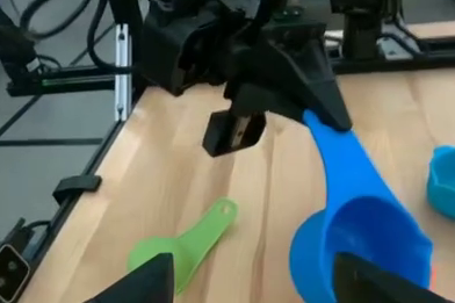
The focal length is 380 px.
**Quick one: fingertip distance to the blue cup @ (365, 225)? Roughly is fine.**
15 cm.

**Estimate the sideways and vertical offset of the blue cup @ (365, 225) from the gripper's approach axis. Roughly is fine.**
Right by 8 cm, then down by 4 cm.

